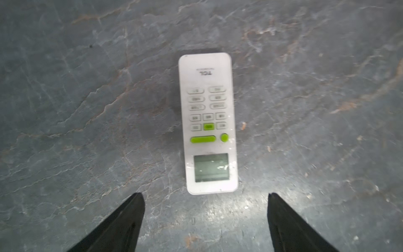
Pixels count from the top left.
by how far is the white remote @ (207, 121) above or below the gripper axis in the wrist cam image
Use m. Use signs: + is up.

0.019

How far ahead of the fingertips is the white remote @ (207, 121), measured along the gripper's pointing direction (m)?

0.075

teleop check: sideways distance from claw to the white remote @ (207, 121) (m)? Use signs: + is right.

0.005

